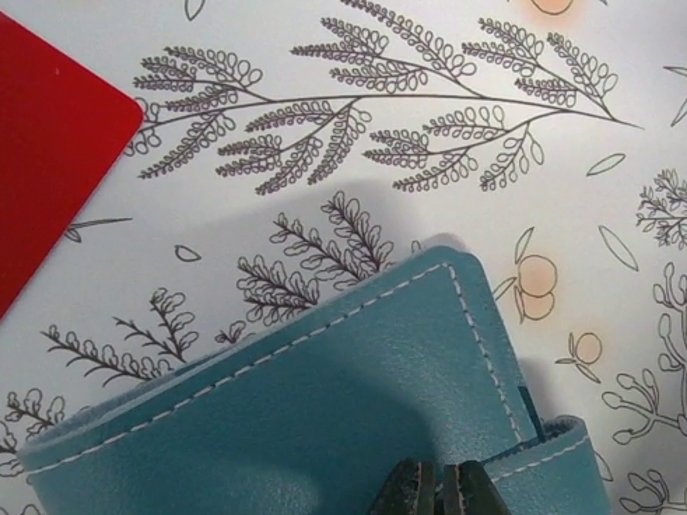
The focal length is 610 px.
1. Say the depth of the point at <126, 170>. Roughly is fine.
About 11cm.
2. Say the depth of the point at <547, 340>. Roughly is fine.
About 12cm.
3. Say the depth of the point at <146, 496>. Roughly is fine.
About 9cm.
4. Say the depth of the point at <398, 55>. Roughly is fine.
About 12cm.
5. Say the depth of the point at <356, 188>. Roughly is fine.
About 11cm.
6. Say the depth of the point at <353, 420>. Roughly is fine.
About 9cm.
